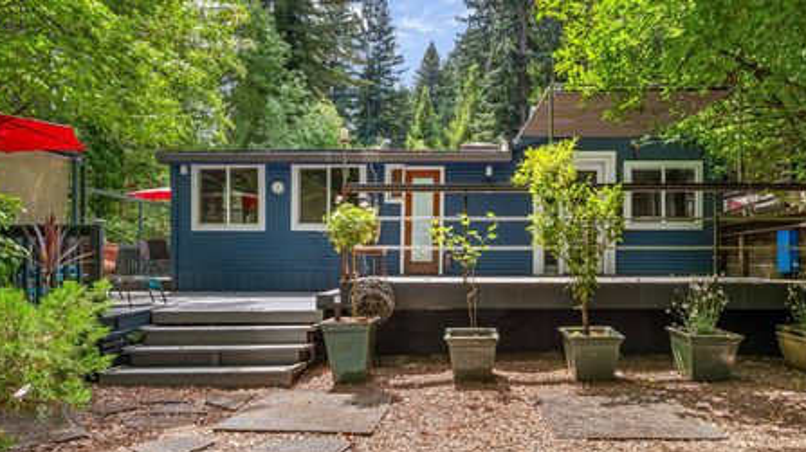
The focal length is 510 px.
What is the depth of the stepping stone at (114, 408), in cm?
406.6
